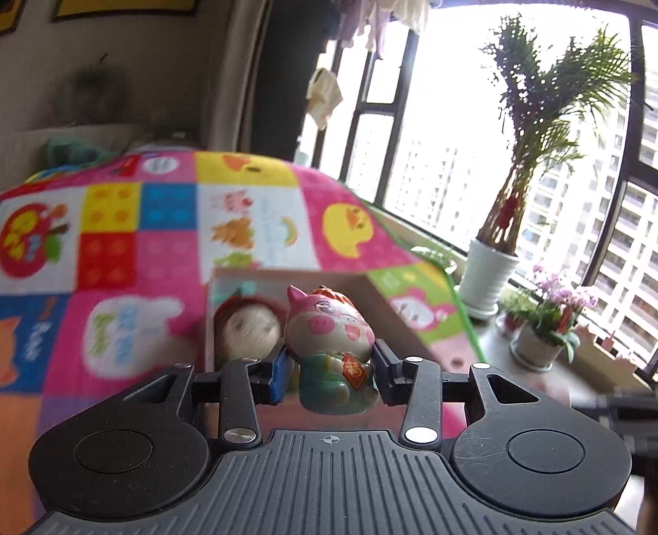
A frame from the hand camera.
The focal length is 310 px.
Next, the distance between the surface at [349, 79] and the surface at [459, 174]. [metres] Tell me briefly.

roughly 1.92 m

what is distance of the open cardboard box seen at [394, 317] to the camera
[metres] Tell me briefly.

Roughly 0.33 m.

